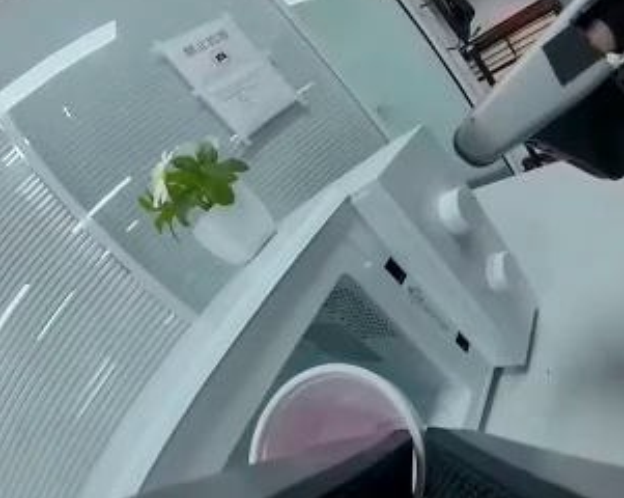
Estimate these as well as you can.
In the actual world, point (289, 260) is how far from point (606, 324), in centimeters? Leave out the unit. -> 30.9
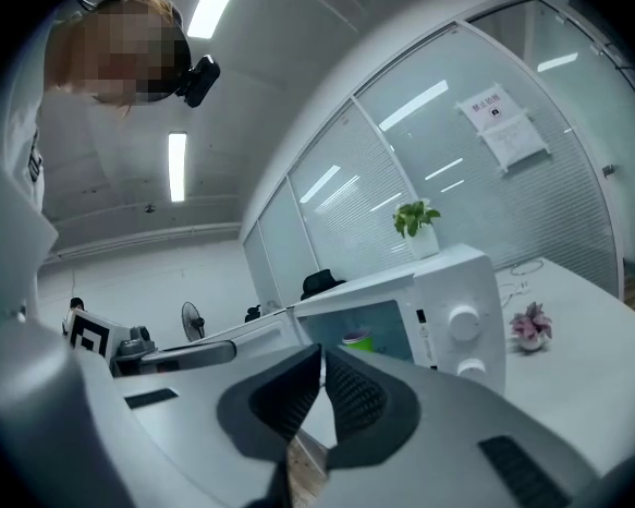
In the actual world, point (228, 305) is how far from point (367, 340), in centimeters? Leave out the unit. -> 332.9
